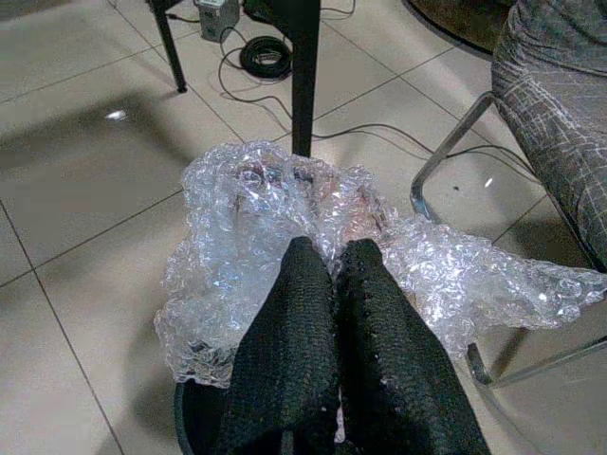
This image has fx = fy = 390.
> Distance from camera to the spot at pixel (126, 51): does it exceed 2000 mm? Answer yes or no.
No.
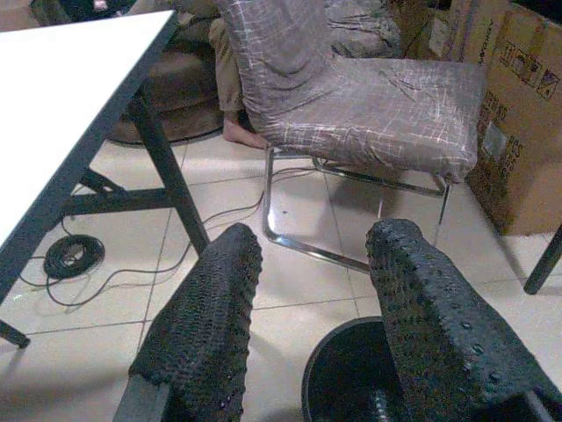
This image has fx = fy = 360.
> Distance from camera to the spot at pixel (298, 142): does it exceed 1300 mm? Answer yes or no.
No.
